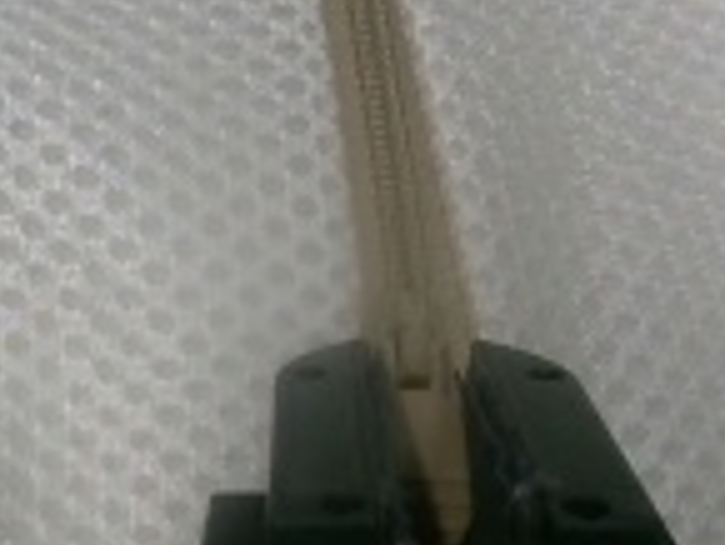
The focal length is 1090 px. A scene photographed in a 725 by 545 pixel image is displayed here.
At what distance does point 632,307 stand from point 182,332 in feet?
0.170

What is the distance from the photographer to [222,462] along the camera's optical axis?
98 mm

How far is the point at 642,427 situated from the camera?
0.347ft

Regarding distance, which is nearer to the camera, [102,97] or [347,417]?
[347,417]

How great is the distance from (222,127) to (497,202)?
3.4 centimetres

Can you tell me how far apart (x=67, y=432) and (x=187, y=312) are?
19 millimetres

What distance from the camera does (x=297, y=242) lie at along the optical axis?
10.7 cm

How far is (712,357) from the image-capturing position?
123 millimetres

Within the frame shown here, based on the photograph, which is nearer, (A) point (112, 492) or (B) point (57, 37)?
(A) point (112, 492)

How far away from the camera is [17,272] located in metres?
0.117

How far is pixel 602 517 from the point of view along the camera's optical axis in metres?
0.074

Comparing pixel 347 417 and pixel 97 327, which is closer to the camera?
pixel 347 417

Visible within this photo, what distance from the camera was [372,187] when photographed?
0.110 metres

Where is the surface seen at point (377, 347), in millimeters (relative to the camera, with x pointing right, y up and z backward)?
(1, -7, -102)

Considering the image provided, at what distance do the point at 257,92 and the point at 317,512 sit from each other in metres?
0.066

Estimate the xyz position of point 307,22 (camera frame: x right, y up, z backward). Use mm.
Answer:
(-7, 29, -132)

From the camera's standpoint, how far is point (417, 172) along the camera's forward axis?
0.112 meters

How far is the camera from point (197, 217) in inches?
4.76

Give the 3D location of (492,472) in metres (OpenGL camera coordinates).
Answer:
(0.010, -0.016, -0.085)
